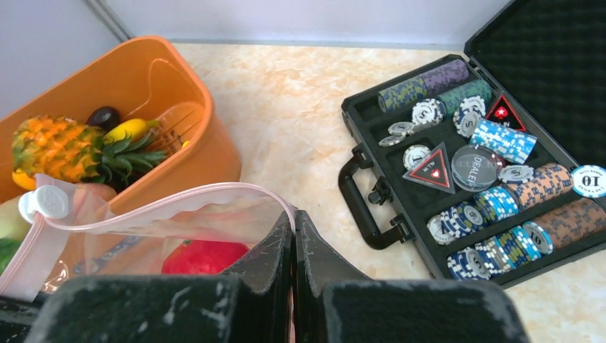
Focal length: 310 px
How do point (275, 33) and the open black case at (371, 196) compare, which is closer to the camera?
open black case at (371, 196)
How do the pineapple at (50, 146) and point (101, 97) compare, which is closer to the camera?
pineapple at (50, 146)
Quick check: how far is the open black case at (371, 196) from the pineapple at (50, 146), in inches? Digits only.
17.4
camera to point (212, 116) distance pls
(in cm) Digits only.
38.9
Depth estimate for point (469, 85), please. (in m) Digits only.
0.444
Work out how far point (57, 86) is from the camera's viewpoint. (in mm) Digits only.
478
